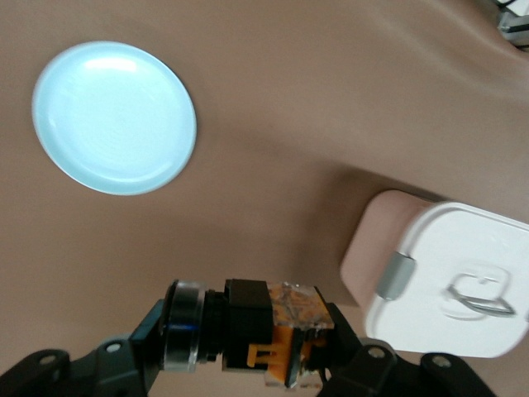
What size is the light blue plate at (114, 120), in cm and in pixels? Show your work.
Actual span ≈ 18.4 cm
Edge pixels: (62, 169), (165, 66)
Span in the image = √((165 - 62)² + (169 - 66)²) = 146 px
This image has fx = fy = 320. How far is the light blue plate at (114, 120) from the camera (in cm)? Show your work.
Distance = focal length × actual span / span in the image = 320 × 18.4 / 146 = 40.3 cm
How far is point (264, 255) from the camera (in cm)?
53.8
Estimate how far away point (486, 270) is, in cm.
47.0
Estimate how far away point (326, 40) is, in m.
0.447
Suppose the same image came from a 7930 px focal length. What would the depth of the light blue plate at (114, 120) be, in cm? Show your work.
Distance = focal length × actual span / span in the image = 7930 × 18.4 / 146 = 999.4 cm
